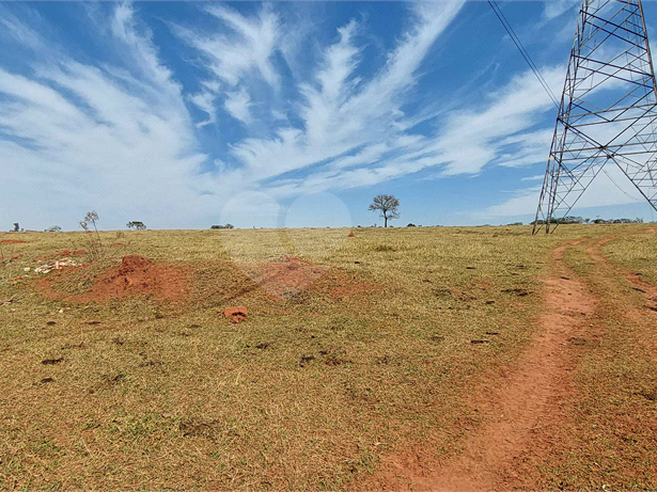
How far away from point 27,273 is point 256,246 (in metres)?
11.0

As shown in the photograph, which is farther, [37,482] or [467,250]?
[467,250]

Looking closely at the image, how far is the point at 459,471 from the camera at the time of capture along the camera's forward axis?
11.9ft

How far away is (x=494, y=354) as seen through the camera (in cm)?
662

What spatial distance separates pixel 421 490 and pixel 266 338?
4.36m

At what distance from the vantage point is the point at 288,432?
4.03 metres

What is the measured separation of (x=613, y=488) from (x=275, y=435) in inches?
114

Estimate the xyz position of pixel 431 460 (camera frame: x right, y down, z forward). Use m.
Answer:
(0.92, 2.01, 3.74)

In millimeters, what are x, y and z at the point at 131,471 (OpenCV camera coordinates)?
(-1779, 2026, 3275)

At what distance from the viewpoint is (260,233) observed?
35.2m

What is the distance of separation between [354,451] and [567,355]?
452 cm

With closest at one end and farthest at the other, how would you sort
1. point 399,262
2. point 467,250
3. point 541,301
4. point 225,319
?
point 225,319, point 541,301, point 399,262, point 467,250

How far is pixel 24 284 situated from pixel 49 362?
8582 mm

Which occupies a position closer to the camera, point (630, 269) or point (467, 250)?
point (630, 269)

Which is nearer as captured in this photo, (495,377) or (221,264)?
(495,377)

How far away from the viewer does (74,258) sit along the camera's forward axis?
15743 millimetres

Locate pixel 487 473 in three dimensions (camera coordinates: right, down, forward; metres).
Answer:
(1.37, 2.02, 3.61)

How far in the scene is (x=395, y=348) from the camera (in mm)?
6830

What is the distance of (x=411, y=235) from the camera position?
33732 millimetres

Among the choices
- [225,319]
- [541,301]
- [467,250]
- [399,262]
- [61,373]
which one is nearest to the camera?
[61,373]

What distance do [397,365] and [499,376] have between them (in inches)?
54.3

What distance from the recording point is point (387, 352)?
6609 mm

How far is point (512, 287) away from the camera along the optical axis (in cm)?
1173
